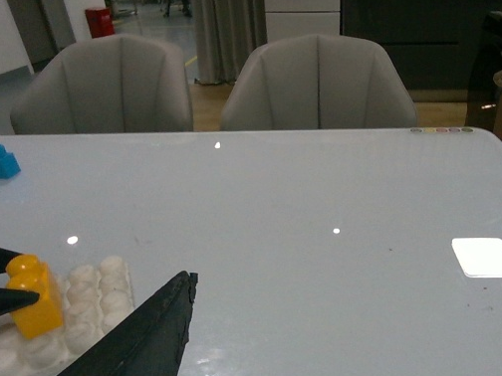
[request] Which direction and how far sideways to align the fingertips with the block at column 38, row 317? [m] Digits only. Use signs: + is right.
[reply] -0.258
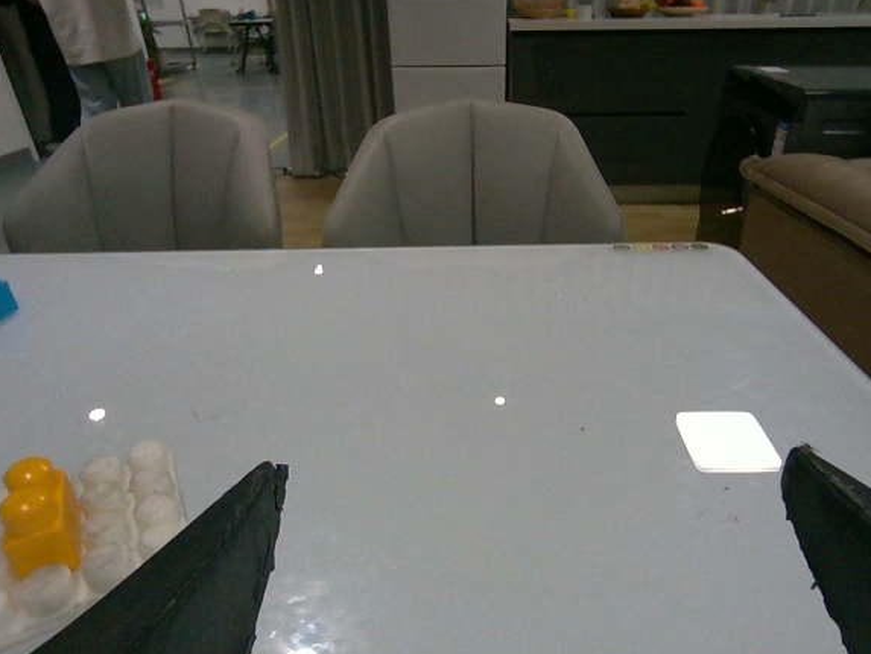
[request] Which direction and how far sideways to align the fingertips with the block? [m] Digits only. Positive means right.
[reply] -0.260
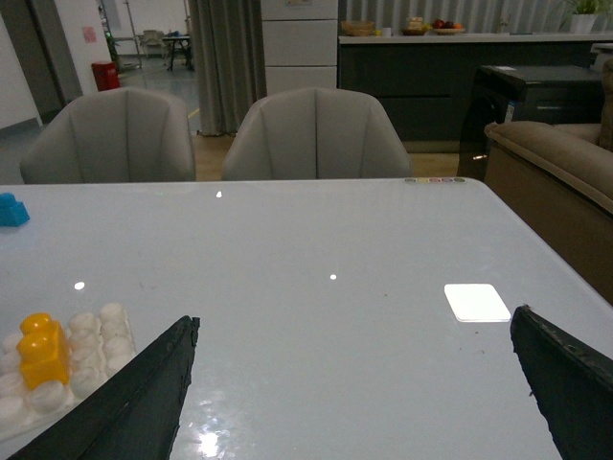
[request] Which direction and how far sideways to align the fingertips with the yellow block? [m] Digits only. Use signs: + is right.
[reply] -0.260
